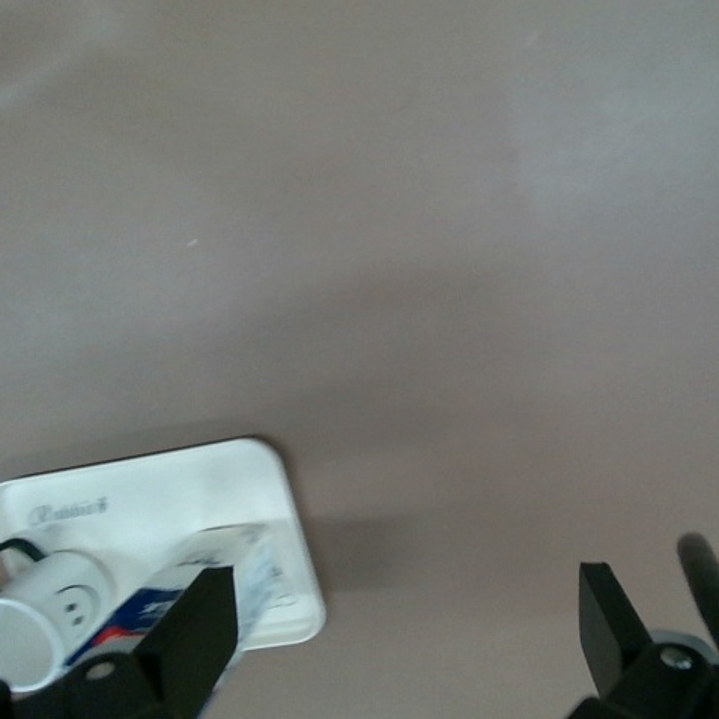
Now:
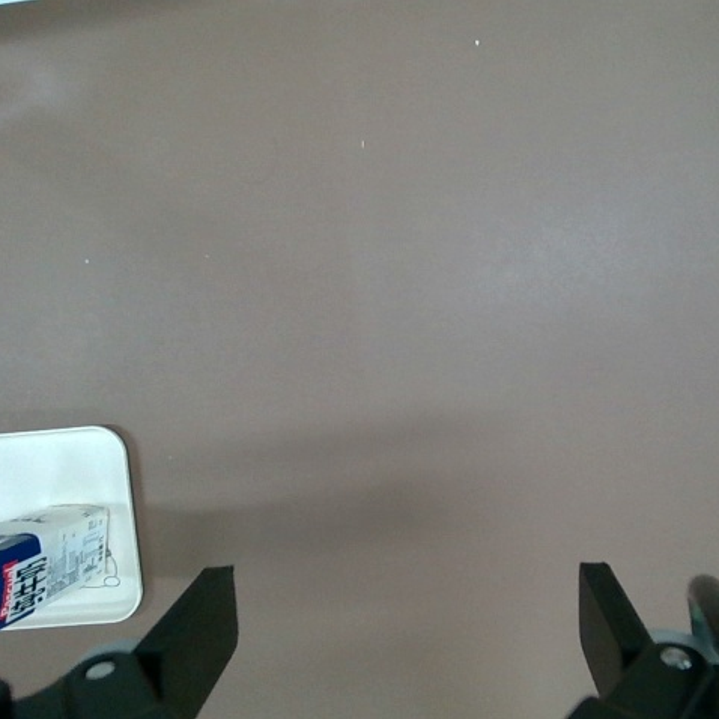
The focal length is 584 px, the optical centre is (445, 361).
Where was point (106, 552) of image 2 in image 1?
[275, 571]
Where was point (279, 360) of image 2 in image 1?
[449, 337]
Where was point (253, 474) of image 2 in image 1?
[432, 472]
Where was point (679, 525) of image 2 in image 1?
out of view
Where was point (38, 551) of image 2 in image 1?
hidden
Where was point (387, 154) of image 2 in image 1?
[566, 49]
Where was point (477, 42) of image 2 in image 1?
out of view
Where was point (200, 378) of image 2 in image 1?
[355, 369]
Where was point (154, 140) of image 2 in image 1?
[251, 71]
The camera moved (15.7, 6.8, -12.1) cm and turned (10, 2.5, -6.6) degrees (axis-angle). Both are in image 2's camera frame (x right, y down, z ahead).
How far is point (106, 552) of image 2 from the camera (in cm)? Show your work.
Same point in image 1: (275, 571)
Lens distortion: small
With the camera's turn undone = (275, 571) rotated by (-10, -2.5, 6.6) degrees = (200, 674)
Disparity in y = 674 - 552 = 122 px
Pixels from centre = 674 - 361 = 313 px
Depth = (focal length · move down - pixels from centre · move ahead) / disparity = (584 · 6.8 - 313 · (-12.1)) / 122 = (3971.2 - (-3787.3)) / 122 = 7758.5 / 122 = 63.6 cm
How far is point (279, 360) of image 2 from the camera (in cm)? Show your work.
Same point in image 1: (449, 337)
Lens distortion: small
With the camera's turn undone = (449, 337) rotated by (-10, -2.5, 6.6) degrees = (420, 438)
Disparity in x = 420 - 279 = 141 px
Pixels from centre = 420 - 445 = -25 px
Depth = (focal length · move right - pixels from centre · move ahead) / disparity = (584 · 15.7 - (-25) · (-12.1)) / 141 = (9168.8 - 302.5) / 141 = 8866.3 / 141 = 62.9 cm
